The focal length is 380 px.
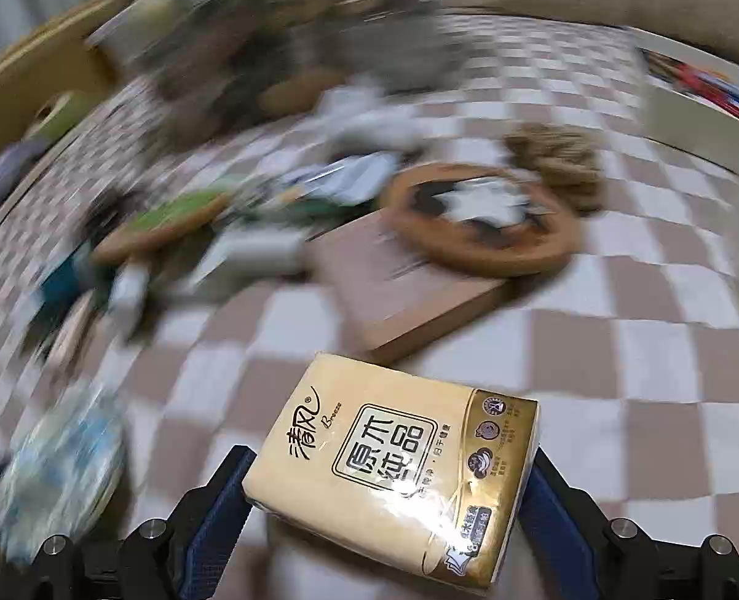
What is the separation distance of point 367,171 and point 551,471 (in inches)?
6.97

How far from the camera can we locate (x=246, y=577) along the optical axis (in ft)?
0.332

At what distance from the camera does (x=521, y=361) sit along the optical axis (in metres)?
0.134

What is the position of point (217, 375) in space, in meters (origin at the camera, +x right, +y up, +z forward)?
(-0.070, -0.033, 0.161)

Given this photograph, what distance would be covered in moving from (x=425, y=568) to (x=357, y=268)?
121mm

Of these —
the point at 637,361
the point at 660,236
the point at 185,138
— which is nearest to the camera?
the point at 637,361

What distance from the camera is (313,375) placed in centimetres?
11.2

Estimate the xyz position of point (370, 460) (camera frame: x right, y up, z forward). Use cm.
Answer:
(0.0, -4.0, 8.9)

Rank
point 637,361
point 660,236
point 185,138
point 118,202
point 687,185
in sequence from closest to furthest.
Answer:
1. point 637,361
2. point 660,236
3. point 687,185
4. point 118,202
5. point 185,138

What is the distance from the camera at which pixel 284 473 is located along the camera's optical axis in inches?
3.59

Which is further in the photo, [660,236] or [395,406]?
[660,236]

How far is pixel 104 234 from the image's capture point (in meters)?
0.228

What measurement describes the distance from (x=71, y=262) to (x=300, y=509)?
9.39 inches

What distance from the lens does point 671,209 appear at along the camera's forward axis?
0.173m

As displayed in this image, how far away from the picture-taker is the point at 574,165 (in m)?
0.166

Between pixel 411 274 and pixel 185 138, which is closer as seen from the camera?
pixel 411 274

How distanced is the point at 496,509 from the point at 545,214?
0.141m

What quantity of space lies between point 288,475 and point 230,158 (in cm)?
31.8

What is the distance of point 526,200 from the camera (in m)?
0.176

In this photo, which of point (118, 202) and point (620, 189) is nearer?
point (620, 189)

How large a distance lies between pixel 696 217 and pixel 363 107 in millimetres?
229

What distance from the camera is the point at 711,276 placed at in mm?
137

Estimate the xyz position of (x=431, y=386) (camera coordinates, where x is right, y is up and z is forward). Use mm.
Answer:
(17, -24, 102)
